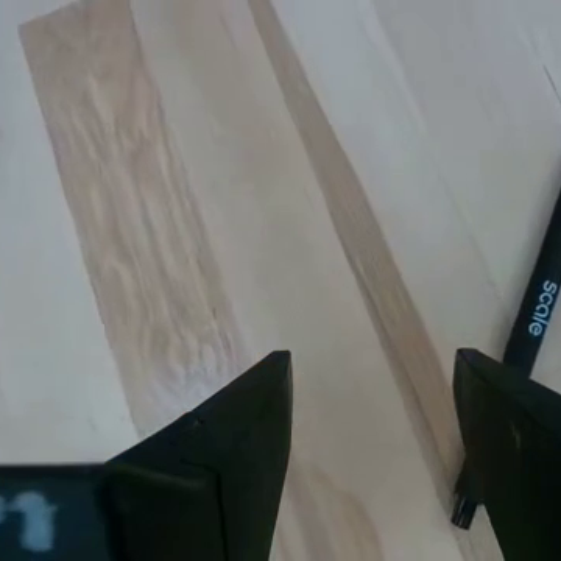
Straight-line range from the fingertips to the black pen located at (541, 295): 8 cm.
